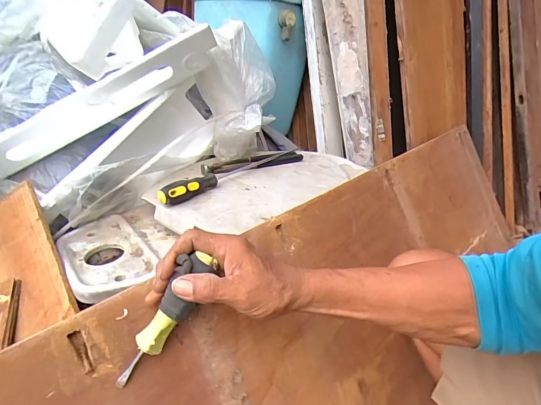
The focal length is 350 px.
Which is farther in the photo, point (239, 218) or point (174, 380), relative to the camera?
point (239, 218)

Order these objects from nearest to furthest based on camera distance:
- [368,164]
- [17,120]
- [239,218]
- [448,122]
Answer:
[239,218], [17,120], [368,164], [448,122]

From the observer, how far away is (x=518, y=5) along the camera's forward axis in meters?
1.191

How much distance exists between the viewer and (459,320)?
1.136 ft

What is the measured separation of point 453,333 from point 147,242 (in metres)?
0.424

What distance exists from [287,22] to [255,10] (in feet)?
0.283

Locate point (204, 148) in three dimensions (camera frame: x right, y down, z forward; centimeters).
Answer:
(-14.2, -11.6, 75.9)

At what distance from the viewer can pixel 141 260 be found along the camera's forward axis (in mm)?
504

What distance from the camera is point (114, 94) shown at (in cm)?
59.0

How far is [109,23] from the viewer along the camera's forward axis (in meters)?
0.534

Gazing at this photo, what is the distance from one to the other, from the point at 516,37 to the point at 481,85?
0.227 m

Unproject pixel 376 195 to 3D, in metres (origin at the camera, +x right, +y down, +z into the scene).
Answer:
(0.186, -0.013, 0.621)

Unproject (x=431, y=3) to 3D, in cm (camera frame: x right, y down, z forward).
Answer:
(44.2, -54.5, 96.6)

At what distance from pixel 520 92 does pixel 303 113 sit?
75.3 centimetres

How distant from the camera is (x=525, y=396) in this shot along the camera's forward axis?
1.247 feet

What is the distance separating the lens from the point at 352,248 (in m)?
0.542

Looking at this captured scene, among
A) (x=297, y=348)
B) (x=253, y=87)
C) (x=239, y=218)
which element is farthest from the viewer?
(x=253, y=87)

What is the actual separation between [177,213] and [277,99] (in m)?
0.617

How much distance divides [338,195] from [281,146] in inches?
18.26

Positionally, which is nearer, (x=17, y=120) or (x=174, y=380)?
(x=174, y=380)

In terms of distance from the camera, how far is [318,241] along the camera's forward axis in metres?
0.507

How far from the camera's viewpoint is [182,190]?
54.8 centimetres

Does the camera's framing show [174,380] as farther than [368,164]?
No
